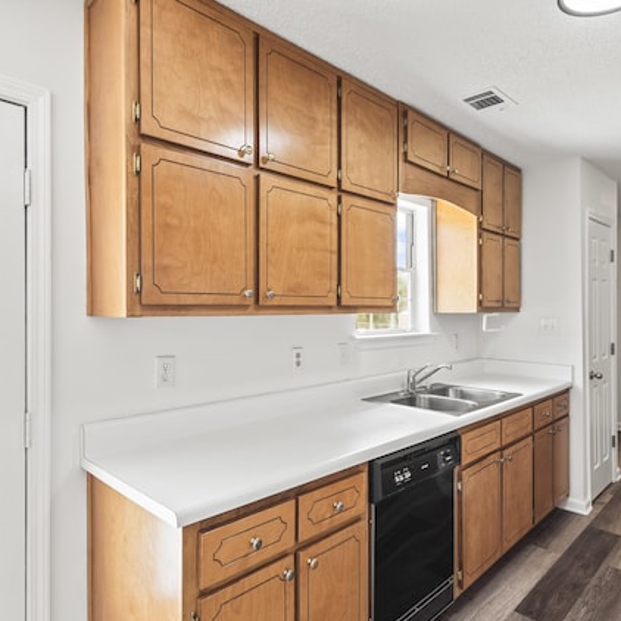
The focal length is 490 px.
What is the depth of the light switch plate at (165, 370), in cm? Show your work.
Edges: (165, 355), (165, 386)
True span ≈ 12.0 cm
Span in pixels = 386 - 355 = 31 px
Distance from the camera = focal length · true span / span in pixels = 490 · 12.0 / 31 = 189.7 cm
